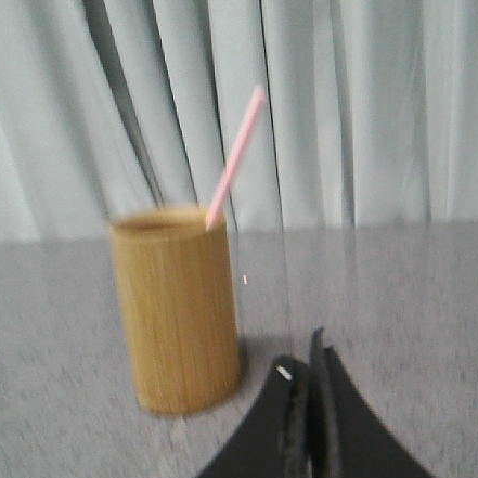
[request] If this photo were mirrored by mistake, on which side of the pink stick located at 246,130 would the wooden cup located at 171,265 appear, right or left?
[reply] right
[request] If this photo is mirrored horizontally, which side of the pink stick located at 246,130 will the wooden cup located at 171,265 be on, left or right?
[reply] right
